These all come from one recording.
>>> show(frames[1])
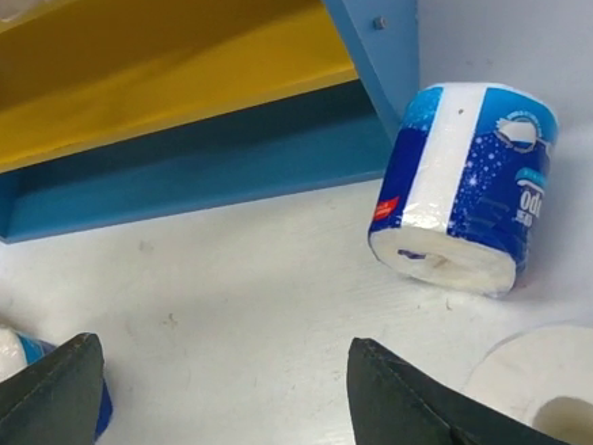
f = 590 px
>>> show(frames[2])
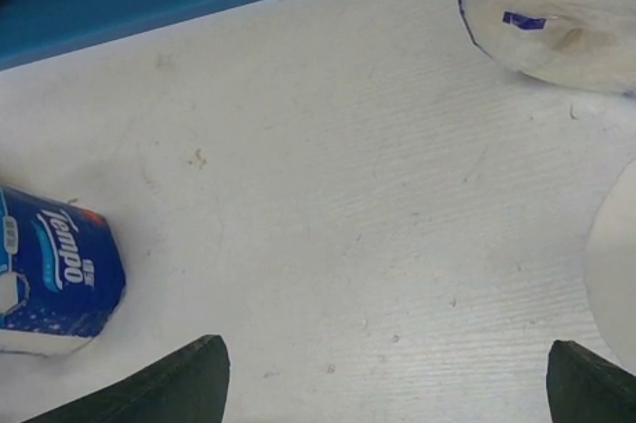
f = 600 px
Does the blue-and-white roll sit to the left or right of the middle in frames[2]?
right
